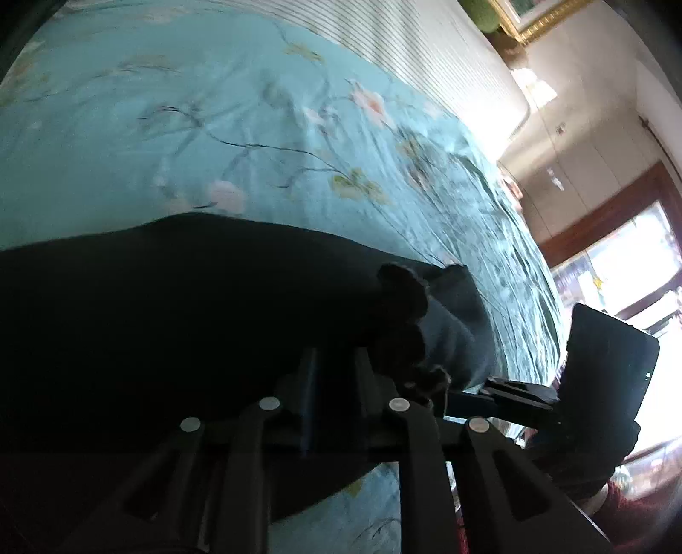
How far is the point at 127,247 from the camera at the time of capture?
0.094 metres

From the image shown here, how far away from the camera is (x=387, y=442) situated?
2.54 inches

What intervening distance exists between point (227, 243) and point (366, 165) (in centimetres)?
22.6

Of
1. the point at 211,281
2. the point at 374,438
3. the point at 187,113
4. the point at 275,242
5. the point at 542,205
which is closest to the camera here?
the point at 374,438

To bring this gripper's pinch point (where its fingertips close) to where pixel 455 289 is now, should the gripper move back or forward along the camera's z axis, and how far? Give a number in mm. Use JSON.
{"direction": "forward", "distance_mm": 81}

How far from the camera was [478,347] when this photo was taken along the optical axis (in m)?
0.177

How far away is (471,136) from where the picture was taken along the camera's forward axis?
603 millimetres

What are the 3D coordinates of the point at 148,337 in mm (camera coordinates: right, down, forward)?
(-78, 21, 88)

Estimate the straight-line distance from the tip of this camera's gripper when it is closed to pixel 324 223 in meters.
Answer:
0.115

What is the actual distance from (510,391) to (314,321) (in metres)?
0.162

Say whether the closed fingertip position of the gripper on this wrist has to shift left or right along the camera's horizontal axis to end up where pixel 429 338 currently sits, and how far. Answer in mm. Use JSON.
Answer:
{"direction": "right", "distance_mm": 48}

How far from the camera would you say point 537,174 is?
4.751 ft

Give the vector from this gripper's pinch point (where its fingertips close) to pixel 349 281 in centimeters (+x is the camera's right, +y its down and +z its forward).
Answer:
(0.8, -3.8, 0.7)

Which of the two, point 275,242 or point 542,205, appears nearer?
point 275,242

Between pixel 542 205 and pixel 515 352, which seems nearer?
pixel 515 352

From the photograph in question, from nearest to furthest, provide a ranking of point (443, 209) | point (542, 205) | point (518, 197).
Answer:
point (443, 209) → point (518, 197) → point (542, 205)

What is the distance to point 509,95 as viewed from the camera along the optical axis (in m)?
0.546

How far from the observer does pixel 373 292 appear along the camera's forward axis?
14.0 cm

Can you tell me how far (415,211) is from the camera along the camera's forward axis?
30.6cm

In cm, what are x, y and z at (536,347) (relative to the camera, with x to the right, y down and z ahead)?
(34.9, 10.4, 35.2)

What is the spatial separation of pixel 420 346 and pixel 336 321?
0.143 feet

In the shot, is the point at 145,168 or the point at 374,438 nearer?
the point at 374,438

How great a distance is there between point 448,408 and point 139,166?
265 millimetres

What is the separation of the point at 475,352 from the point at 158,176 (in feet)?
0.850

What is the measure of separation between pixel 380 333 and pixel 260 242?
0.075 meters

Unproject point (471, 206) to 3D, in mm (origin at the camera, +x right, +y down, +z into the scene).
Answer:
(252, -149, 425)

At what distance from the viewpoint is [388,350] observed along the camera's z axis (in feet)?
0.412
